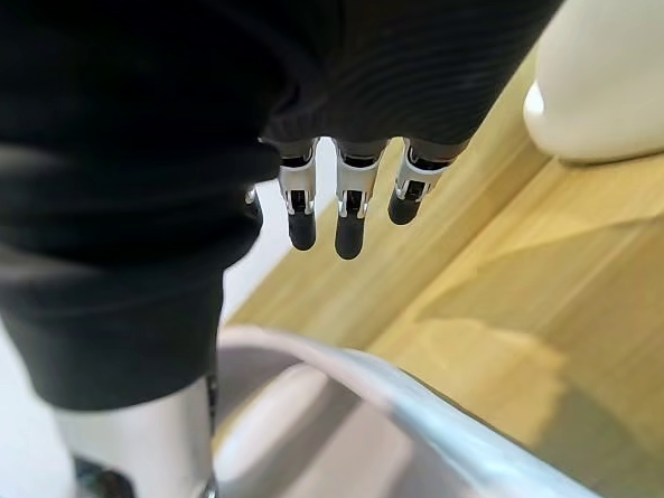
- Tell me the distance from the viewpoint to the surface at (637, 440).
- About 9 centimeters from the camera.
- Checking: how far is the surface at (594, 217) from my camera right now?
- About 15 centimeters.
- Okay, the surface at (441, 166) versus the surface at (157, 467): which one's closer to the camera?
- That would be the surface at (157, 467).
- camera to the surface at (120, 424) distance pls
- Roughly 6 centimeters.
- How far does the surface at (574, 233) lie from the point of view of this shot?
- Close to 16 centimeters.
- distance from the surface at (441, 166) to the surface at (637, 440)?
- Just about 10 centimeters.
- Work out how far the surface at (499, 453) is from the camera's viewpoint.
- Roughly 11 centimeters.
